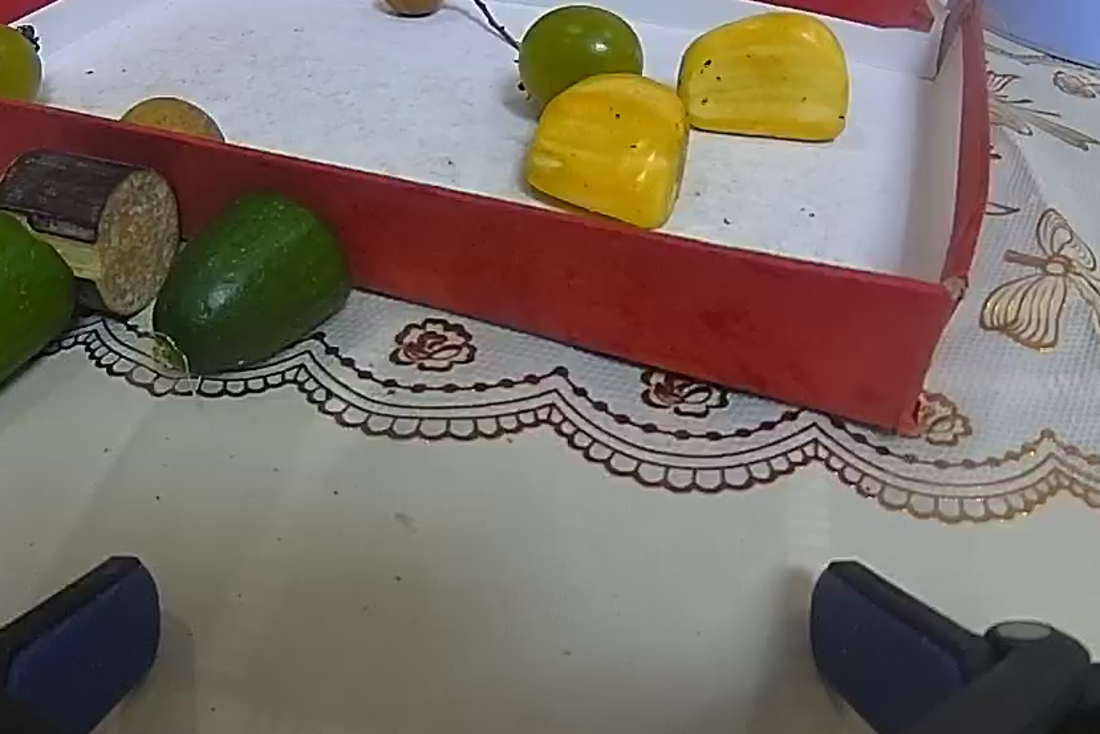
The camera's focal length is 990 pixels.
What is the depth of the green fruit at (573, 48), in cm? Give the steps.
Actual size ≈ 3.3 cm
Opposite edges: (519, 67), (632, 29)
Apparent size = sqrt((632 - 519)^2 + (67 - 29)^2) = 119 px
Depth = focal length * actual size / apparent size = 990 * 3.3 / 119 = 27.5 cm
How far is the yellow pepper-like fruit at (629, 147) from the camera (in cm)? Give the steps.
Actual size ≈ 3.8 cm
Opposite edges: (539, 119), (682, 164)
Apparent size = sqrt((682 - 539)^2 + (164 - 119)^2) = 150 px
Depth = focal length * actual size / apparent size = 990 * 3.8 / 150 = 25.1 cm
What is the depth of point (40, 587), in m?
0.15
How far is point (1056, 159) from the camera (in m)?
0.28
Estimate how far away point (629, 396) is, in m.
0.20
